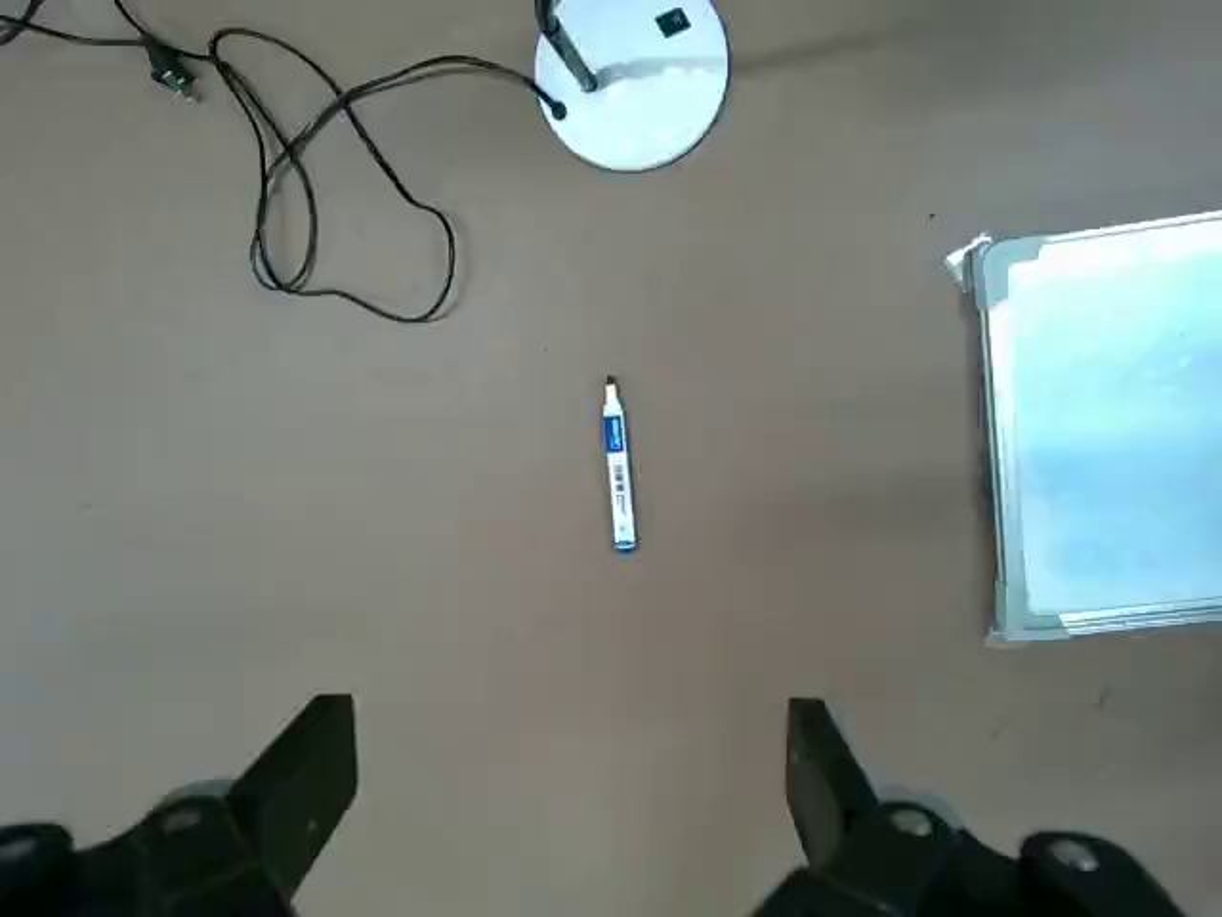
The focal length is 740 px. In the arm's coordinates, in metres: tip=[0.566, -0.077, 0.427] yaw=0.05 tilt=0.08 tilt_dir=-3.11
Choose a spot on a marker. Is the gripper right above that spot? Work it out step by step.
Marker: at (615, 470)
Where the gripper would land: (654, 465)
Gap right in the image ≈ -0.029 m
Gap up in the image ≈ -0.003 m
Image right, in the arm's axes = (cos(yaw), sin(yaw)) = (cos(0.05), sin(0.05)) = (0.999, 0.050)
Image up, in the arm's axes = (-sin(yaw), cos(yaw)) = (-0.050, 0.999)
Move = gap right * image right + gap up * image up = -0.029 * (0.999, 0.050) + (-0.003) * (-0.050, 0.999) = (-0.029, -0.004) m
New position = tip + move = (0.566, -0.077) + (-0.029, -0.004) = (0.537, -0.081) m
Distance to move = sqrt((-0.029)^2 + (-0.004)^2) = 0.029 m
Lined up (within 0.02 m)? 0.029 >= 0.02, so no
